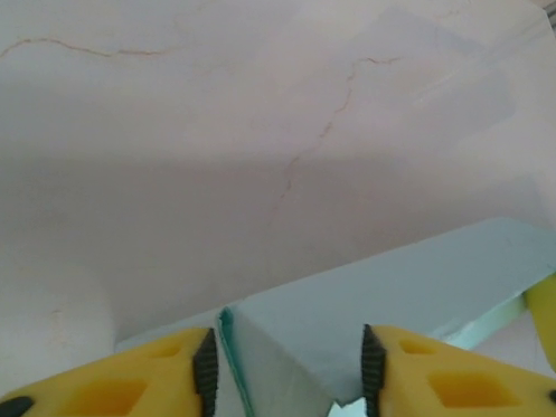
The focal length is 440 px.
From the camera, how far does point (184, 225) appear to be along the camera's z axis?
0.23 meters

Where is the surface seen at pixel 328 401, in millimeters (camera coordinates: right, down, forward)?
(12, 45, 104)

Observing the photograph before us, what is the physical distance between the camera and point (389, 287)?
150mm

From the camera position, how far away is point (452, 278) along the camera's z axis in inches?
6.33

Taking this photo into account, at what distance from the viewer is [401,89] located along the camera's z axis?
0.37m

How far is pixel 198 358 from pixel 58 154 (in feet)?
0.52

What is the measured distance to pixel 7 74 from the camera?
7.79 inches

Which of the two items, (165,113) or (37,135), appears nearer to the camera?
(37,135)

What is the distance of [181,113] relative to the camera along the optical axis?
0.802 ft

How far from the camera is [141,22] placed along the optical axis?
0.809ft

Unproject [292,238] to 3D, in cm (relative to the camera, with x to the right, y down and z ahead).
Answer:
(0.9, 1.8, 26.2)

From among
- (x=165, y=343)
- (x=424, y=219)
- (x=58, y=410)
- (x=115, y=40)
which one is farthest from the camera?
(x=424, y=219)

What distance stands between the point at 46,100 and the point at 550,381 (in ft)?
0.72

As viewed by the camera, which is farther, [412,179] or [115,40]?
[412,179]

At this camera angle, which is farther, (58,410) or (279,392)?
(279,392)

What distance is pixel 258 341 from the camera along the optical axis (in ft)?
0.41

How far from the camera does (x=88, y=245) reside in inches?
7.76

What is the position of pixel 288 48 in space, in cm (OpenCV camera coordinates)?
(0.7, -11.5, 30.9)

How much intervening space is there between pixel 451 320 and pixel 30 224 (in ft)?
0.55

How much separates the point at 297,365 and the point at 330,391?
0.038ft

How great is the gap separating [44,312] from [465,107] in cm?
40.2

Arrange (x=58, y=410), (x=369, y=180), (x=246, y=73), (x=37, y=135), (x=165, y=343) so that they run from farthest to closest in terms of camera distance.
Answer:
(x=369, y=180)
(x=246, y=73)
(x=37, y=135)
(x=165, y=343)
(x=58, y=410)

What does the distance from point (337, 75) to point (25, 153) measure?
0.22 metres
